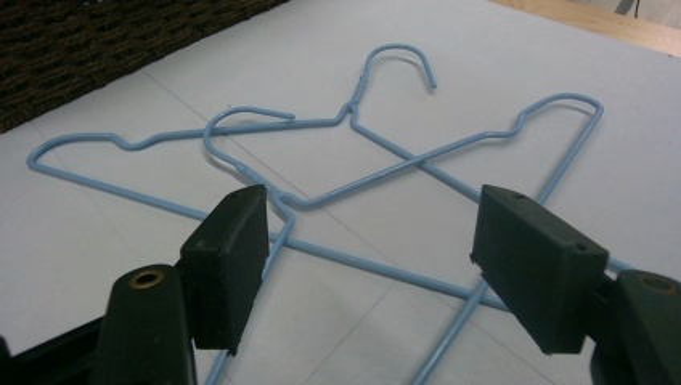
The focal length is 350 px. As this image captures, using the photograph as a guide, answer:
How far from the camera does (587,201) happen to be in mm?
202

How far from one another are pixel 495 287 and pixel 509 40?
290mm

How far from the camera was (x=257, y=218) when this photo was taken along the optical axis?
0.297 ft

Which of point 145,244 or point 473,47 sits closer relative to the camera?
point 145,244

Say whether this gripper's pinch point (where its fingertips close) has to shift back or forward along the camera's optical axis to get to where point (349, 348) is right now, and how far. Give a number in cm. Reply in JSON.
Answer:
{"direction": "forward", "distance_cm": 4.7}

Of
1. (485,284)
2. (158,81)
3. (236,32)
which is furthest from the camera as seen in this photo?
(236,32)

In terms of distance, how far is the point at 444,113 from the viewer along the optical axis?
0.835 feet

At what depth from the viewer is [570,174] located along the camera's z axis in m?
0.21

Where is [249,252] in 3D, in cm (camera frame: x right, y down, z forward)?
(-2.2, 1.5, 8.4)

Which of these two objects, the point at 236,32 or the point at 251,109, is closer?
the point at 251,109

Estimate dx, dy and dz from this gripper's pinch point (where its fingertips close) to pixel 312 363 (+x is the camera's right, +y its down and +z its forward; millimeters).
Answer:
(-21, 70, 44)

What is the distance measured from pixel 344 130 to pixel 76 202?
0.586 ft

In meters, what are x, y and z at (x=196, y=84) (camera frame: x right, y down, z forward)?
(-0.119, -0.090, 0.289)

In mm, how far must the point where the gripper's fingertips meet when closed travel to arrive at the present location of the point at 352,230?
87

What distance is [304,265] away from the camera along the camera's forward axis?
0.609ft

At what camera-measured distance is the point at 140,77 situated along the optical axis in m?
0.30

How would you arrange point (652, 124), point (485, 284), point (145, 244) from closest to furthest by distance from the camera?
point (485, 284) < point (145, 244) < point (652, 124)

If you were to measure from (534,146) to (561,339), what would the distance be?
18.8 centimetres

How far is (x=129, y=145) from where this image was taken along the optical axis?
9.56 inches

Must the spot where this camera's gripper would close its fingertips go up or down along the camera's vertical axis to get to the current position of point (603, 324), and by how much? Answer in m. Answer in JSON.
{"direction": "down", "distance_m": 0.019}

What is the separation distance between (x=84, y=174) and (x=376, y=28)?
271mm

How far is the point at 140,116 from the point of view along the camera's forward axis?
10.50 inches

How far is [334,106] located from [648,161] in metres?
0.21

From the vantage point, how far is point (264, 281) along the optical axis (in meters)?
0.18

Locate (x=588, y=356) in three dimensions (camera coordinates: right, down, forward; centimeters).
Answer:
(10.9, 7.3, 15.2)

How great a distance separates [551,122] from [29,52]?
37.3 centimetres
